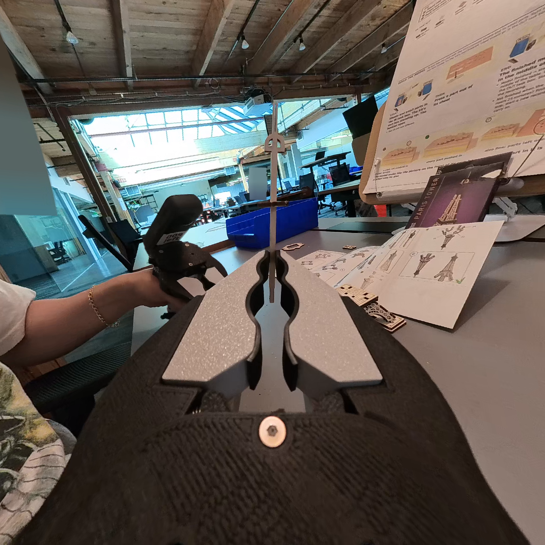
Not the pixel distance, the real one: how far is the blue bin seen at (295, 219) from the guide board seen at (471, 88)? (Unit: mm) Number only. 489
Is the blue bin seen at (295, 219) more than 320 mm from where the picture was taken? Yep.
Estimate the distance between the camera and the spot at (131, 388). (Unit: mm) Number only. 61
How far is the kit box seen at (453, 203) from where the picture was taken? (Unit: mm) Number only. 332
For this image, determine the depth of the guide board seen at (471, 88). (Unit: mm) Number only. 373
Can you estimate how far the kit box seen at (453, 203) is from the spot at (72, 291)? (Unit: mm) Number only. 5323
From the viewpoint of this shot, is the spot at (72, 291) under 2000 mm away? Nope.
